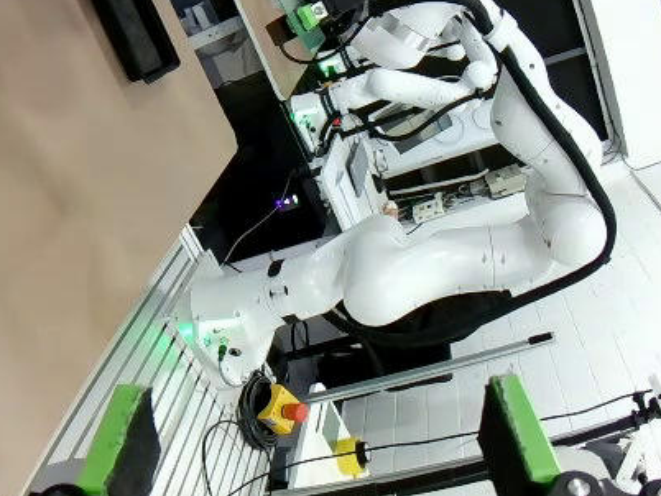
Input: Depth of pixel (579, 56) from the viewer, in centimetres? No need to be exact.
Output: 460 centimetres.
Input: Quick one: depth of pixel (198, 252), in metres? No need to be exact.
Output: 1.15 metres.
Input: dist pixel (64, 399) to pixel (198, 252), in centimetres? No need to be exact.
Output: The distance is about 65 centimetres.
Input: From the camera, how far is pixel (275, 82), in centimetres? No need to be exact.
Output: 197 centimetres or so.
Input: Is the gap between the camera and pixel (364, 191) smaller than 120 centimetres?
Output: No
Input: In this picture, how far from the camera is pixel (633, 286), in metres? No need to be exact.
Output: Roughly 3.50 metres from the viewpoint.
